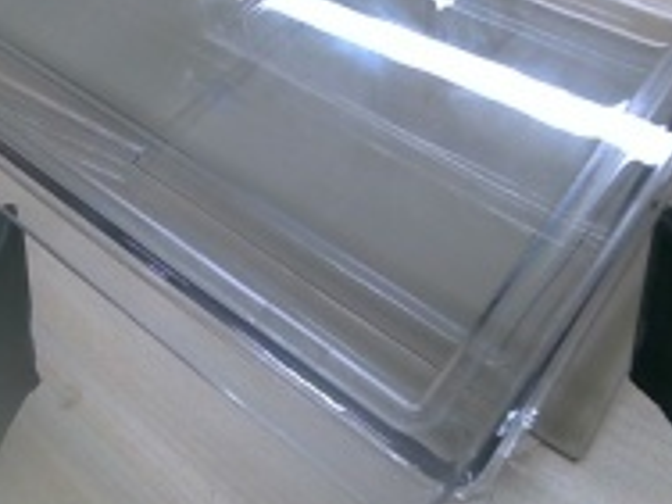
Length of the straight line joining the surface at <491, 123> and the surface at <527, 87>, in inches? Around 0.7 inches.
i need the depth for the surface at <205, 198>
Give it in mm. 220 millimetres.
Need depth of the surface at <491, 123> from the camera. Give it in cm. The depth is 22.6 centimetres.
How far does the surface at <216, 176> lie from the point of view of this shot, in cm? I'd estimate 22.3 centimetres.
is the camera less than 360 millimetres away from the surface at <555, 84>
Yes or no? yes
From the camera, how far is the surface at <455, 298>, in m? The camera is 0.197 metres from the surface at <455, 298>.
